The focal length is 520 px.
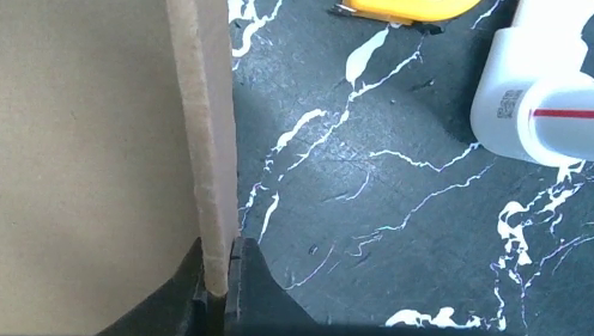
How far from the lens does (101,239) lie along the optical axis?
163 millimetres

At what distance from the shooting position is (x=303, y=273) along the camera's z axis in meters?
0.235

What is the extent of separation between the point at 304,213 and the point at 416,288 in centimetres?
6.4

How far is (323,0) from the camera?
219 mm

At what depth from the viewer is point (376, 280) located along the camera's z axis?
0.787ft

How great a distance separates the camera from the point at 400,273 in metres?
0.241

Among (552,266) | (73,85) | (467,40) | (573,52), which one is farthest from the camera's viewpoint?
(552,266)

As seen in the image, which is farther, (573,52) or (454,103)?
(454,103)

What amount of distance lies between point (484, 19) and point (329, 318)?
14.8 cm

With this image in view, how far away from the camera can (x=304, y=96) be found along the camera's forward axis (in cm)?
22.4

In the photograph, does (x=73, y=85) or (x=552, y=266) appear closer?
(x=73, y=85)

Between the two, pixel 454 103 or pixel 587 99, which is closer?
pixel 587 99

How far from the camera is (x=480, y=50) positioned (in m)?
0.232

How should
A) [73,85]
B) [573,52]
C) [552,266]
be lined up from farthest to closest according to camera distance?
[552,266] → [573,52] → [73,85]

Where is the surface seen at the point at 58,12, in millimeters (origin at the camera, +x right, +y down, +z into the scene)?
(-64, -42, 135)

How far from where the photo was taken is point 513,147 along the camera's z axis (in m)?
0.199

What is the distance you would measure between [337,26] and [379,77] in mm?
28

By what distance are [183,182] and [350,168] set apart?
9.6 cm

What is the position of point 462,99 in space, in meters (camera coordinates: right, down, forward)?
(0.071, -0.029, 0.234)

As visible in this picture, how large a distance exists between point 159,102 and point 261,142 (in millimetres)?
84

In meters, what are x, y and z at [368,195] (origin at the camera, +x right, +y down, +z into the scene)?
(0.031, 0.012, 0.234)

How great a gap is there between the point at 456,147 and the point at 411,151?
2.1 centimetres

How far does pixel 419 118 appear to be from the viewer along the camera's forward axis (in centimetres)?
23.2
